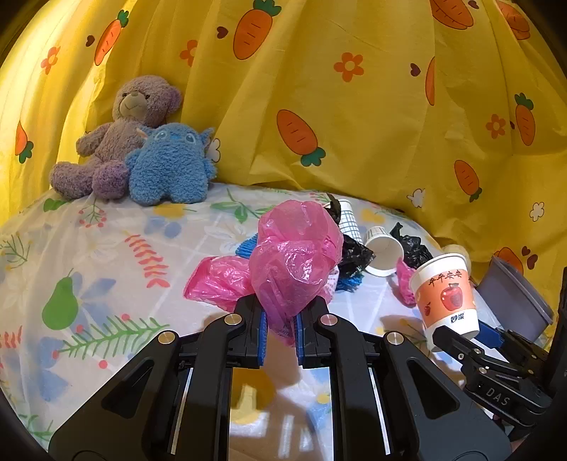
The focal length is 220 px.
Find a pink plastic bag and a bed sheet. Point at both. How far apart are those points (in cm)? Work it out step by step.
Pink plastic bag: at (296, 253), depth ≈ 8.2 cm
Bed sheet: at (123, 250), depth ≈ 24.1 cm
Offset in the image plane ≈ 22.6 cm
Depth offset = 24.1 - 8.2 = 15.9 cm
Total distance = sqrt(offset in the image plane^2 + depth offset^2) = sqrt(22.6^2 + 15.9^2) = 27.6 cm
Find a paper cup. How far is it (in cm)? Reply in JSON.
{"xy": [439, 285], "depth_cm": 15.0}
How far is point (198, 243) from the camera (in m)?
0.301
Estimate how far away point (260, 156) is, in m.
0.471
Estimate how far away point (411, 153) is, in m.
0.409
